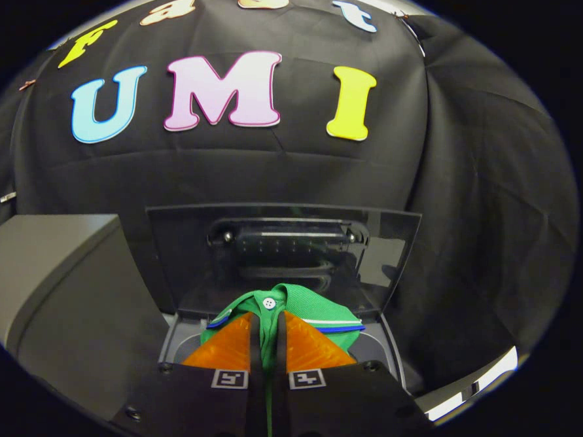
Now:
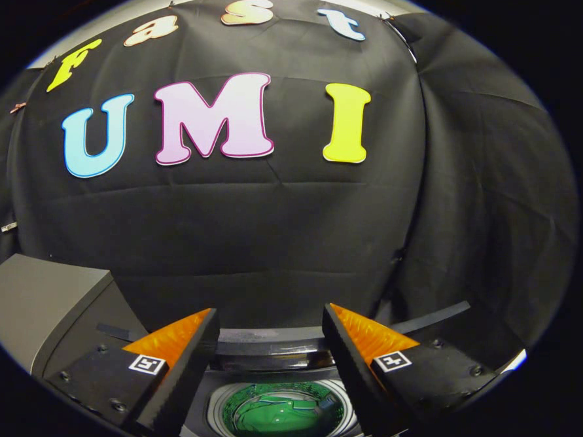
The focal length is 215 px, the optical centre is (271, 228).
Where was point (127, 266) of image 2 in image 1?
[125, 231]
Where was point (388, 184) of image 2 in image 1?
[386, 164]
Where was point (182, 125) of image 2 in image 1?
[192, 94]
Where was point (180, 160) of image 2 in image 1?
[188, 126]
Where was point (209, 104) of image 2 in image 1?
[221, 76]
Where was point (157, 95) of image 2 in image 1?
[170, 67]
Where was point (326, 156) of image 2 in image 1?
[329, 131]
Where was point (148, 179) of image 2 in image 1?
[154, 144]
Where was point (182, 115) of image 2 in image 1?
[194, 85]
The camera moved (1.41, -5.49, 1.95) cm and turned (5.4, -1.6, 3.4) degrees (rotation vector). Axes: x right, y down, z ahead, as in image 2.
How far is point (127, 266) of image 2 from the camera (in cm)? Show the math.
Same point in image 1: (125, 231)
Lens distortion: too large to triangulate
Depth ≈ 67.0 cm
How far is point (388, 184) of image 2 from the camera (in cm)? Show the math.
Same point in image 1: (386, 164)
Lens distortion: too large to triangulate
Depth ≈ 65.4 cm
